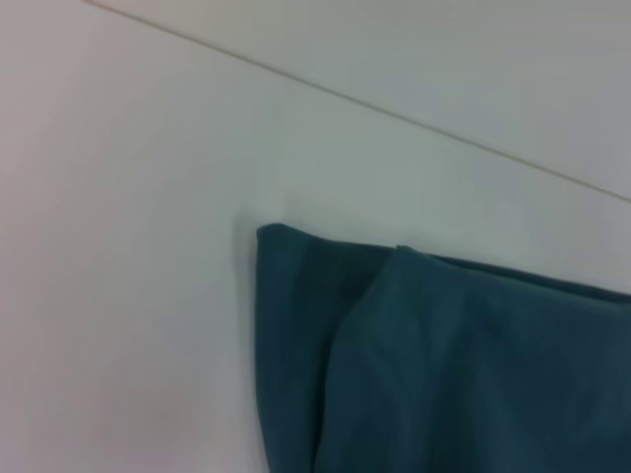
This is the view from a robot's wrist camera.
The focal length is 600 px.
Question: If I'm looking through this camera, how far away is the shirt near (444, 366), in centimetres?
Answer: About 25.6 centimetres.

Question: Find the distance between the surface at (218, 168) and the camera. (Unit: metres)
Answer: About 0.267 metres.

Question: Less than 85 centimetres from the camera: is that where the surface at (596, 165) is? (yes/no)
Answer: Yes.

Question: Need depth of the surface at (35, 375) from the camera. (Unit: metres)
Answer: About 0.207 metres.

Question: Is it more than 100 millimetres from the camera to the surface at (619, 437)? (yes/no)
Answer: Yes.

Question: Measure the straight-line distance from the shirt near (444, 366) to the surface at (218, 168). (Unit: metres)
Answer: About 0.130 metres.

